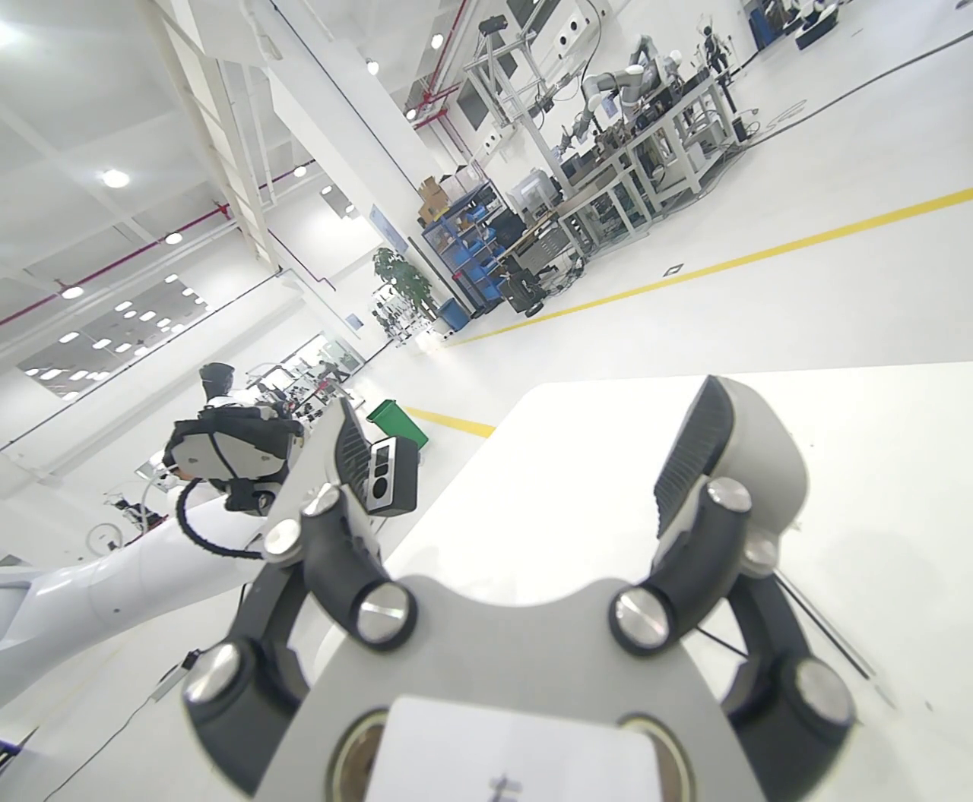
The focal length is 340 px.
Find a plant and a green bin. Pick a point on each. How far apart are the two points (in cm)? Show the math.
Plant: at (393, 268), depth ≈ 583.2 cm
Green bin: at (390, 418), depth ≈ 276.7 cm
Offset across the image ≈ 245.9 cm
Depth offset = 583.2 - 276.7 = 306.5 cm
Distance = sqrt(offset across the image^2 + depth offset^2) = sqrt(245.9^2 + 306.5^2) = 392.9 cm
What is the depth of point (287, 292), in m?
6.272
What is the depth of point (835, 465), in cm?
27.5
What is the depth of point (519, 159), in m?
5.115
